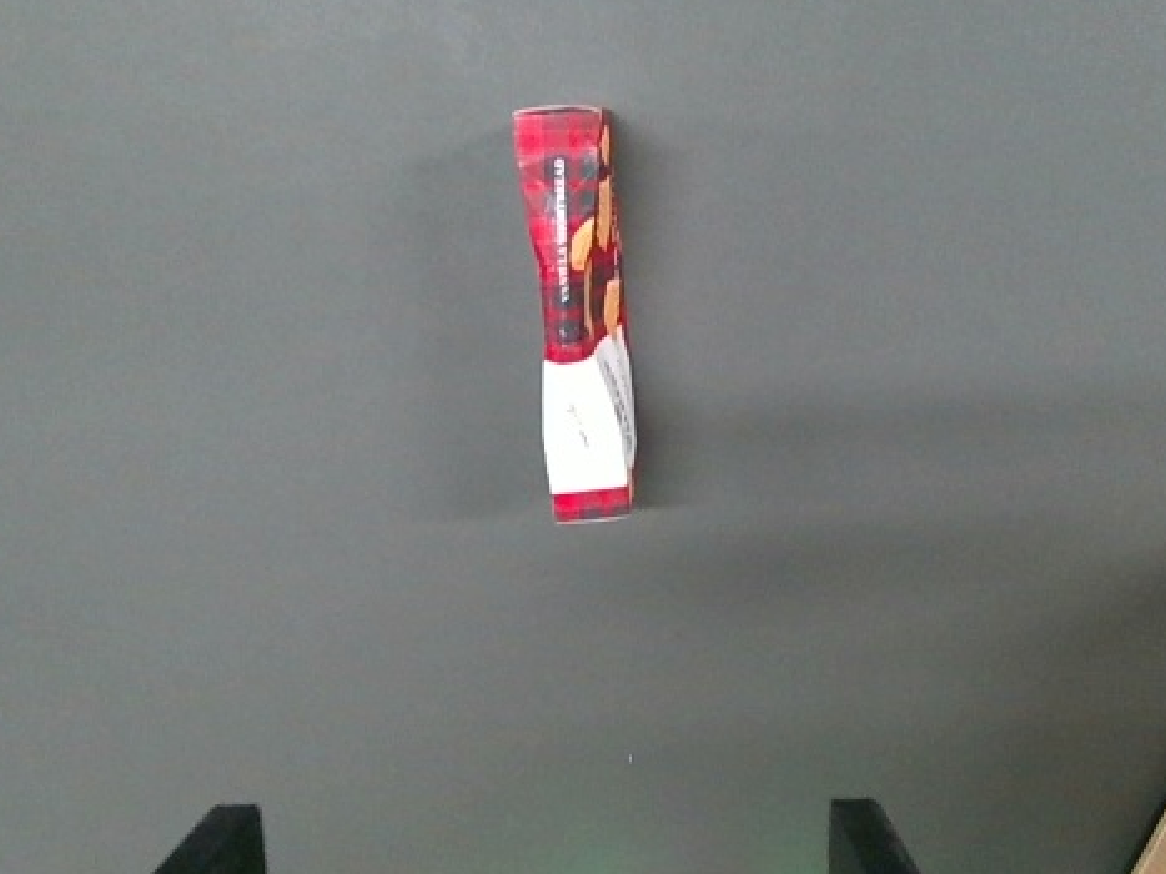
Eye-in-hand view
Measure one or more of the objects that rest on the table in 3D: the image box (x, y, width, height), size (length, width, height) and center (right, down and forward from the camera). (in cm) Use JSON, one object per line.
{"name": "red snack packet", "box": [514, 107, 123, 415], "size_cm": [21.8, 4.9, 10.7], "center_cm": [-0.1, -6.3, 54.5]}

